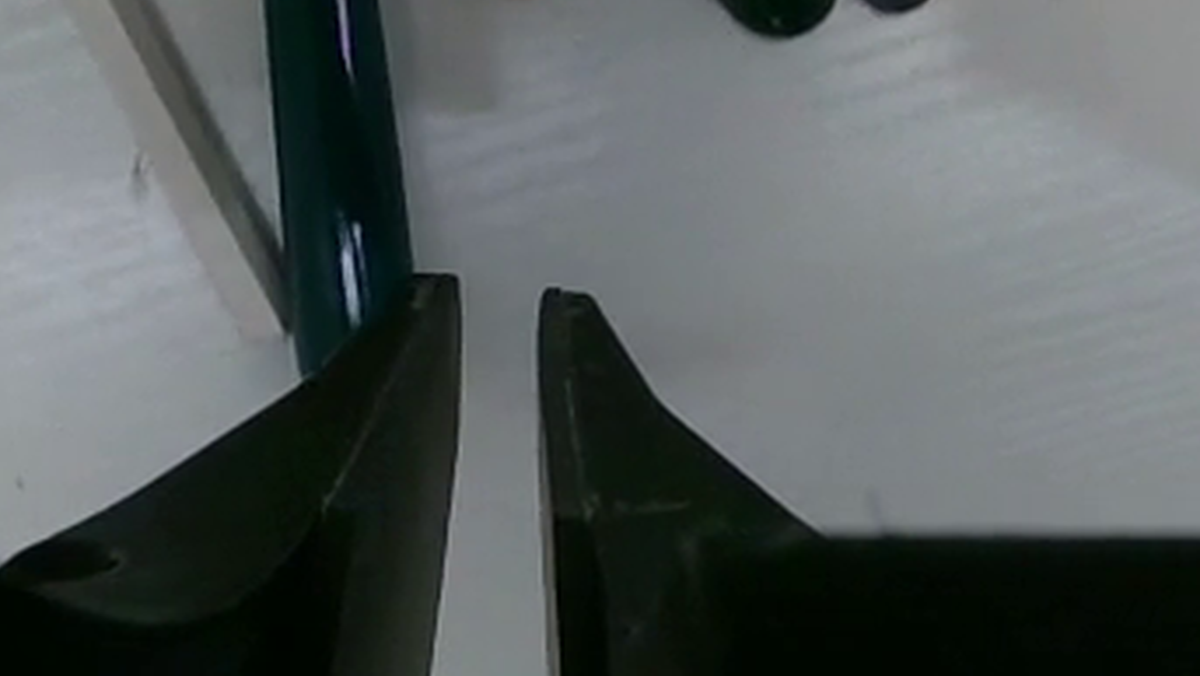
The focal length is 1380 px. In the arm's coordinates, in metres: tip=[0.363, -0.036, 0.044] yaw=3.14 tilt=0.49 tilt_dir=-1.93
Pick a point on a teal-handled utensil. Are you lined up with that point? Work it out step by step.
Teal-handled utensil: at (330, 61)
Spot straight below the gripper: (456, 192)
Gap right in the image: about -0.015 m
Gap up in the image: about 0.022 m
Image right, in the arm's axes = (cos(yaw), sin(yaw)) = (cos(3.14), sin(3.14)) = (-1.000, 0.002)
Image up, in the arm's axes = (-sin(yaw), cos(yaw)) = (-0.002, -1.000)
Move = gap right * image right + gap up * image up = -0.015 * (-1.000, 0.002) + 0.022 * (-0.002, -1.000) = (0.015, -0.022) m
New position = tip + move = (0.363, -0.036) + (0.015, -0.022) = (0.378, -0.058) m
Distance to move = sqrt(0.015^2 + (-0.022)^2) = 0.027 m
Lined up (within 0.02 m)? 0.027 >= 0.02, so no
